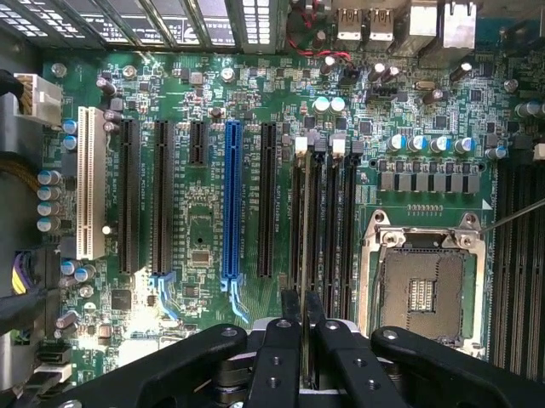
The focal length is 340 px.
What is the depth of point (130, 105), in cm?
19.5
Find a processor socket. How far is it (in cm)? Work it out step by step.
Pixel: (424, 288)
Edges: (360, 279), (484, 283)
Size in pixels = sqrt((484 - 360)**2 + (283 - 279)**2) = 124 px
Physical size ~ 7.6 cm
Depth = focal length * physical size / size in pixels = 340 * 7.6 / 124 = 20.8 cm
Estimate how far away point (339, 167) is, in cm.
19.6
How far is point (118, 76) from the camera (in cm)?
19.6
